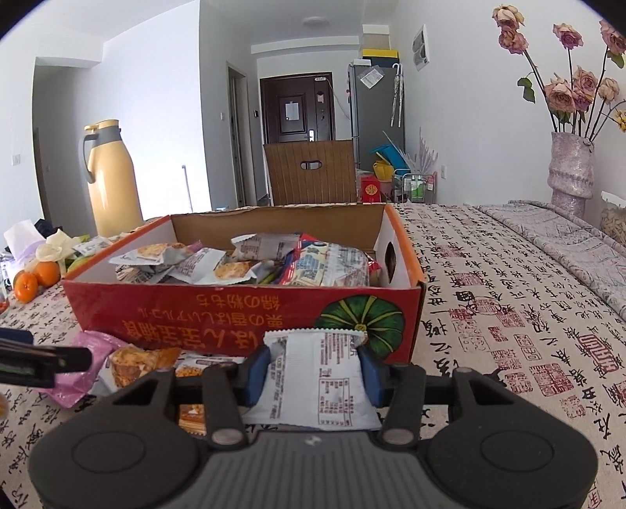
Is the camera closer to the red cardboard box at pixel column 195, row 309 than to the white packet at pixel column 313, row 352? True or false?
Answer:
False
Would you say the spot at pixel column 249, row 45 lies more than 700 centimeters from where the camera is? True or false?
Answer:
False
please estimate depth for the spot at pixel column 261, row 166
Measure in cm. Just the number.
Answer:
433.9
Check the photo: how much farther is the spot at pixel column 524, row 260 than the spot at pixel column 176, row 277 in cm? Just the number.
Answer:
9.9
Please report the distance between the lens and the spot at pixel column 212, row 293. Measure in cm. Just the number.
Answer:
18.3
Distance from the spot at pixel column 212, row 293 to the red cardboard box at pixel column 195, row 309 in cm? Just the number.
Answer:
2.3
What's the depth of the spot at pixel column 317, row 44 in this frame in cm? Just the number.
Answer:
335.3
